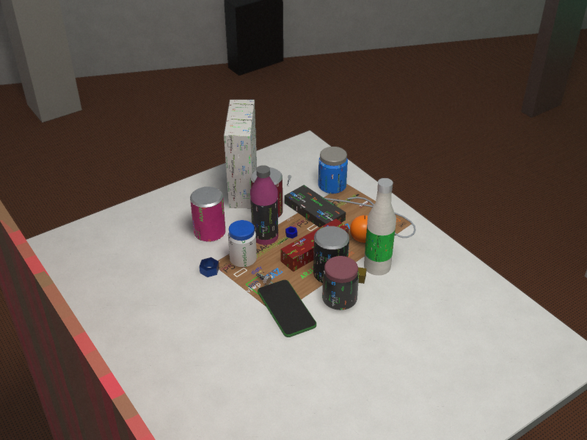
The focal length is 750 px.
Q: Depth order question: does the can at (329,248) come after the box at (313,206) going away from the camera?
A: nope
Q: What's the 3D distance the bottle at (380,231) to the box at (313,206), in m? A rough figure will do.
A: 0.3
Q: How far into the scene is the phone at (287,308), counting from the camera, in m? A rough figure will do.
A: 1.6
Q: What is the depth value of the spot at pixel (305,325), in m? A rough figure will do.
A: 1.5
Q: Depth of the spot at pixel (91,197) from the viewer, in m? A rough figure will do.
A: 3.3
Q: depth from camera for the bottle at (380,231)
(Unit: m) A rough figure will do.
A: 1.6
Q: Tell me the distance from the viewpoint to the spot at pixel (527,166). (Unit: m) A rough figure will do.
A: 3.5
Q: What's the depth of the spot at pixel (508,353) in this frame, in m? A rough figure will do.
A: 1.5
